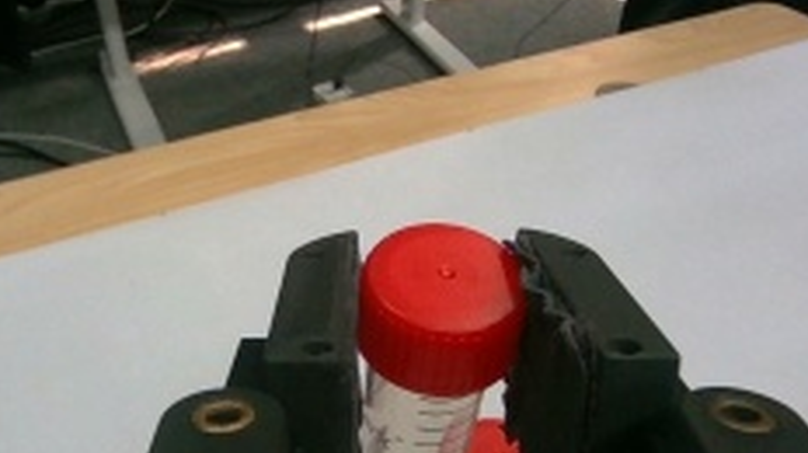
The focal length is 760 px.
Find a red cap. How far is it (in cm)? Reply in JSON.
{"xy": [440, 277], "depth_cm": 8.4}
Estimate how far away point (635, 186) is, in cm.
44.6
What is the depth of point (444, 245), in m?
0.09
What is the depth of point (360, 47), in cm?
188.7
